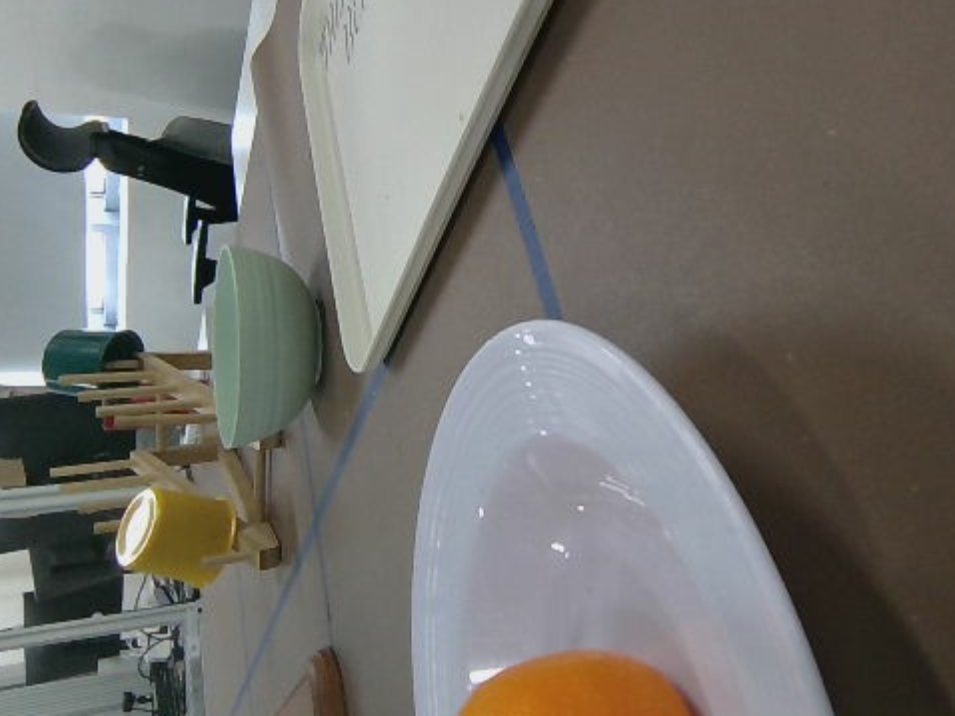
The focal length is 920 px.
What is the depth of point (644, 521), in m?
0.23
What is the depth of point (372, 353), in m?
0.46
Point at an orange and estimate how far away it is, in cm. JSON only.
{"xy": [574, 695], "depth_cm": 20.7}
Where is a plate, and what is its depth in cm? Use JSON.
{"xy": [584, 523], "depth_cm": 26.0}
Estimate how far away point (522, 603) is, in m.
0.29
